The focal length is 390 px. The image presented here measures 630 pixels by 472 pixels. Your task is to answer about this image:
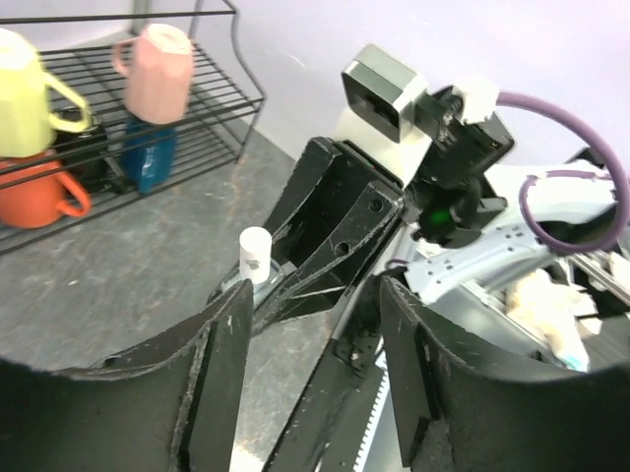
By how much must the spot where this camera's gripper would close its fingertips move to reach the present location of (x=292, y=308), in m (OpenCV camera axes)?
(-0.015, 0.025, 0.087)

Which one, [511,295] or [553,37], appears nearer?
[553,37]

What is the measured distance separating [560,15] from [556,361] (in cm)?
73.9

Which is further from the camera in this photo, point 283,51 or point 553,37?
point 283,51

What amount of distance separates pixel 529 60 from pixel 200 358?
73.2 cm

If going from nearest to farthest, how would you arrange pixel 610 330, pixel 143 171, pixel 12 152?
pixel 12 152
pixel 143 171
pixel 610 330

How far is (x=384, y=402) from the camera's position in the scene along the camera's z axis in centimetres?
63.8

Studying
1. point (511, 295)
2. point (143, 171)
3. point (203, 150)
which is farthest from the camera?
point (511, 295)

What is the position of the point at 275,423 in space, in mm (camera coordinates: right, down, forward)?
(-64, 262, 541)

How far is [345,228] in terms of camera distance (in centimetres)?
22.6

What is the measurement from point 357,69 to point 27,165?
0.419 meters

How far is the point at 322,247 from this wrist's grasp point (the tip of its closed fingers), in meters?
0.079

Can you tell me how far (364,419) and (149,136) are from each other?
541mm

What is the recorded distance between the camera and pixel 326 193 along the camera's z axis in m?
0.252

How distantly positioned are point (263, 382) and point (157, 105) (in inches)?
16.49

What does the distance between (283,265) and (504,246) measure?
14.92 inches

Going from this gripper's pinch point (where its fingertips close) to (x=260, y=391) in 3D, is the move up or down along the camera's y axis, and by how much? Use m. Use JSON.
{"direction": "down", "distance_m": 0.204}

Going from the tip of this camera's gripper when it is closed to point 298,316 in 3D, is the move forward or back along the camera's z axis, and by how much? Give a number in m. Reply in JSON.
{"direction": "forward", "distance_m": 0.098}

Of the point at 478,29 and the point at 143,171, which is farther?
the point at 478,29

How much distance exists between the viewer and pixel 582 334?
2.076 metres

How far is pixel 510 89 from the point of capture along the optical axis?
66.4 cm

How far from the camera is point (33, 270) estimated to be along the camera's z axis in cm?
50.1

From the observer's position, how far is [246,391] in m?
0.545

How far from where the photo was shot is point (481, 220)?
1.149 feet

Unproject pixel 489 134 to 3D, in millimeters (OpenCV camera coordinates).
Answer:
(113, -69, 256)

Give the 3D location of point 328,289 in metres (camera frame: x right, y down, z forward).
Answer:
(0.005, 0.034, 0.248)

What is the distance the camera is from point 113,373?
0.063 meters
